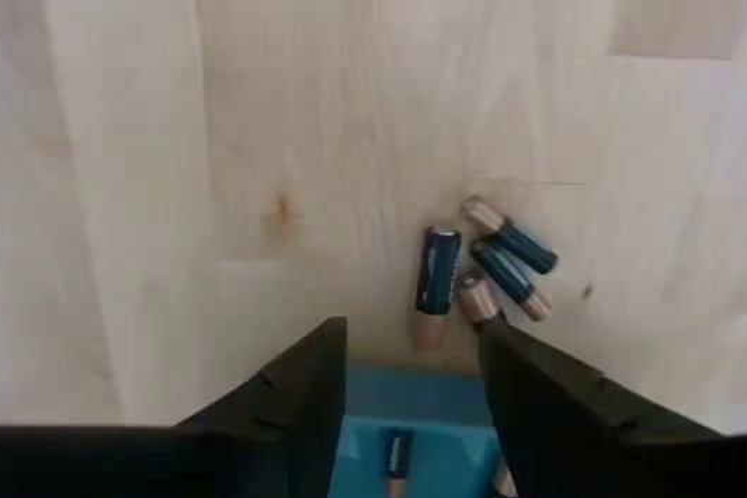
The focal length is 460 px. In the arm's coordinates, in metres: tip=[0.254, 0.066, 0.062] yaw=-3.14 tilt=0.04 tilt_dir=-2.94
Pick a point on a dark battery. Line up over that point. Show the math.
Dark battery: pixel (494, 260)
Spot straight below the gripper: (394, 236)
Gap right in the image ≈ 0.039 m
Gap up in the image ≈ -0.008 m
Image right, in the arm's axes = (cos(yaw), sin(yaw)) = (cos(-3.14), sin(-3.14)) = (-1.000, -0.002)
Image up, in the arm's axes = (-sin(yaw), cos(yaw)) = (0.002, -1.000)
Move = gap right · image right + gap up · image up = 0.039 · (-1.000, -0.002) + (-0.008) · (0.002, -1.000) = (-0.039, 0.008) m
Target = tip + move = (0.254, 0.066) + (-0.039, 0.008) = (0.215, 0.074) m
Length of the move = √((-0.039)² + 0.008²) = 0.040 m
Lined up before moving (within 0.02 m)? 0.040 ≥ 0.02, so no
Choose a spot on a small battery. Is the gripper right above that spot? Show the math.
Small battery: pixel (443, 243)
Spot straight below the gripper: (394, 236)
Gap right in the image ≈ 0.018 m
Gap up in the image ≈ -0.001 m
Image right, in the arm's axes = (cos(yaw), sin(yaw)) = (cos(-3.14), sin(-3.14)) = (-1.000, -0.002)
Image up, in the arm's axes = (-sin(yaw), cos(yaw)) = (0.002, -1.000)
Move = gap right · image right + gap up · image up = 0.018 · (-1.000, -0.002) + (-0.001) · (0.002, -1.000) = (-0.018, 0.001) m
Target = tip + move = (0.254, 0.066) + (-0.018, 0.001) = (0.236, 0.067) m
Length of the move = √((-0.018)² + 0.001²) = 0.018 m
Lined up (within 0.02 m)? 0.018 < 0.02, so yes
